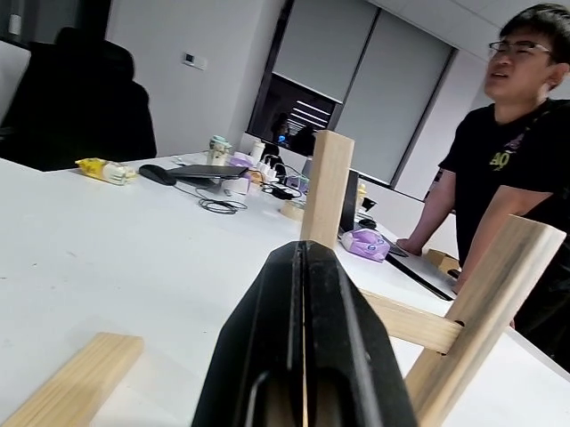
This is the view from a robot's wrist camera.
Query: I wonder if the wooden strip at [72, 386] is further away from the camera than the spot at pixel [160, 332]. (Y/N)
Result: N.
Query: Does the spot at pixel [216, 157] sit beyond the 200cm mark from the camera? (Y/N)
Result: N.
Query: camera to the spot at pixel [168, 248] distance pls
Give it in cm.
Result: About 43cm.
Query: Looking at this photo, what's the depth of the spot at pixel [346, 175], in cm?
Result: Its depth is about 16cm.
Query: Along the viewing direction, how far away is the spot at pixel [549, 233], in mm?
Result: Close to 188mm.
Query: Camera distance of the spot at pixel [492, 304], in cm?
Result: That's 20cm.
